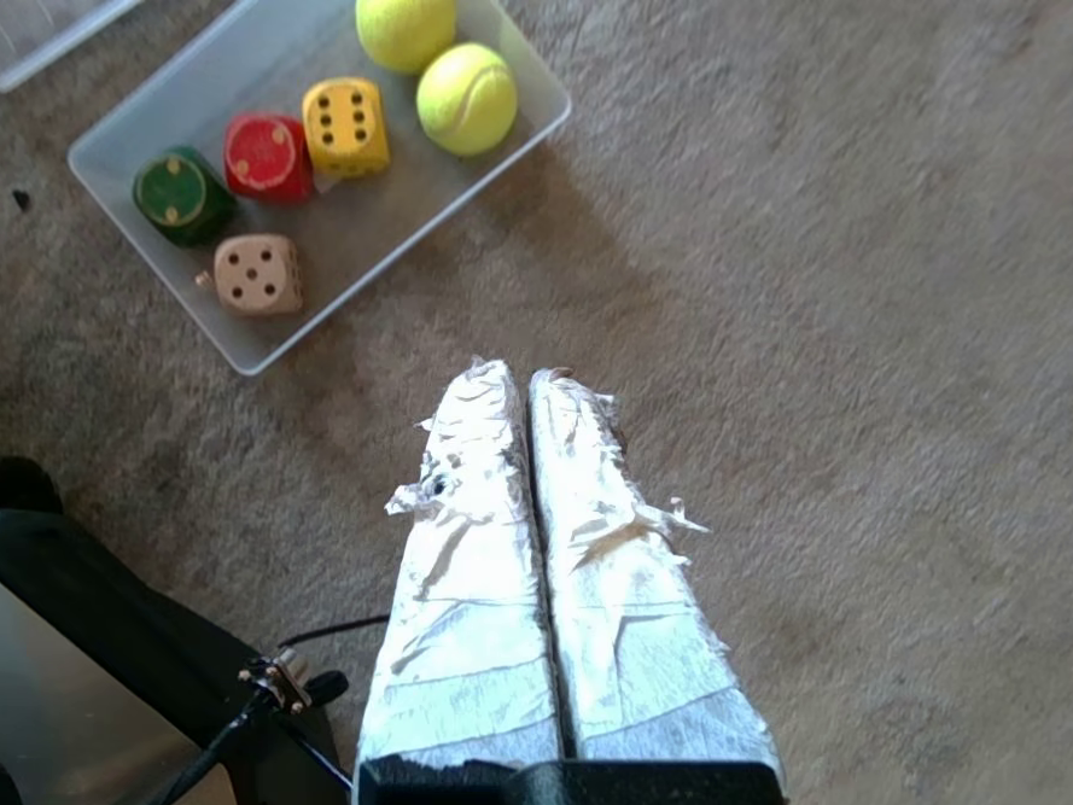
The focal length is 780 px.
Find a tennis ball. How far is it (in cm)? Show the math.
Position in the image: (470, 82)
Edge pixels: (430, 138), (505, 63)
Size in the image = √((505 - 430)² + (138 - 63)²) = 106 px
Physical size ≈ 6.4 cm
Depth = focal length · physical size / size in the image = 780 · 6.4 / 106 = 47.1 cm
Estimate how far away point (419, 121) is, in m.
0.53
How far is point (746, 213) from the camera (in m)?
0.54
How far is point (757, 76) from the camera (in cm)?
53.2
